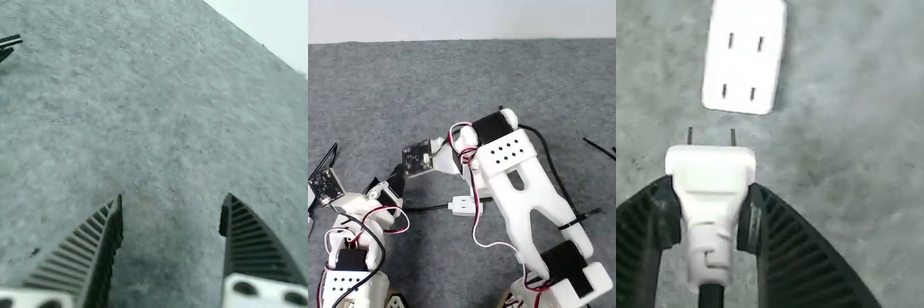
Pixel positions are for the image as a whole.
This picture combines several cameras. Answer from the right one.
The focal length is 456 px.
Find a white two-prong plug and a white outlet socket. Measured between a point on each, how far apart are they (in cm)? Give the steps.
White two-prong plug: at (708, 174), depth ~ 12.8 cm
White outlet socket: at (745, 46), depth ~ 20.6 cm
Offset in the image plane ~ 5.1 cm
Depth offset = 20.6 - 12.8 = 7.8 cm
Distance = sqrt(offset in the image plane**2 + depth offset**2) = sqrt(5.1**2 + 7.8**2) = 9.3 cm
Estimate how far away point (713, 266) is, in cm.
11.8
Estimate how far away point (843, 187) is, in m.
0.246
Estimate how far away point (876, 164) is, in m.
0.240
